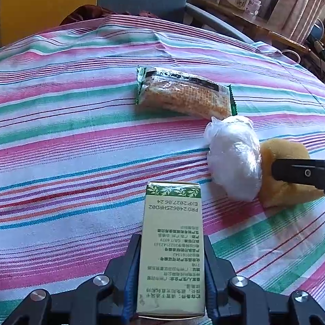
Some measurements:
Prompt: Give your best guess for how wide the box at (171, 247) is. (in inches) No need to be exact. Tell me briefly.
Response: The real-world width of the box at (171, 247) is close to 1 inch.

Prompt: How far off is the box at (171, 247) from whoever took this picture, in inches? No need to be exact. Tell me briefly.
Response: The box at (171, 247) appears at a camera distance of 4 inches.

